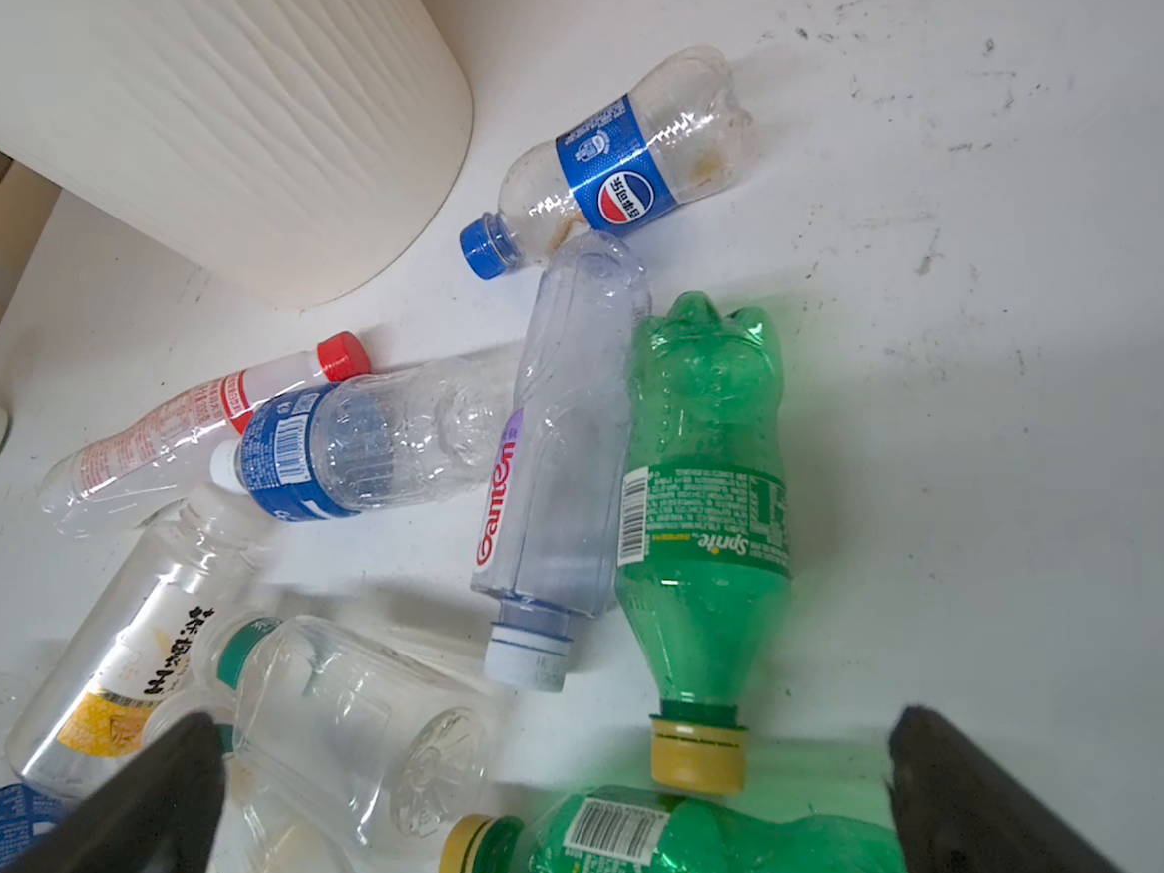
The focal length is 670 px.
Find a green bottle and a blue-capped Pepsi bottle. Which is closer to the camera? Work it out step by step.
Green bottle: pixel (705, 491), depth ≈ 22.3 cm
Blue-capped Pepsi bottle: pixel (658, 150), depth ≈ 30.9 cm
Compare the depths: 22.3 < 30.9
Answer: green bottle
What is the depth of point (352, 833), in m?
0.227
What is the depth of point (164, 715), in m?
0.333
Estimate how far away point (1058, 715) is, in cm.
20.7
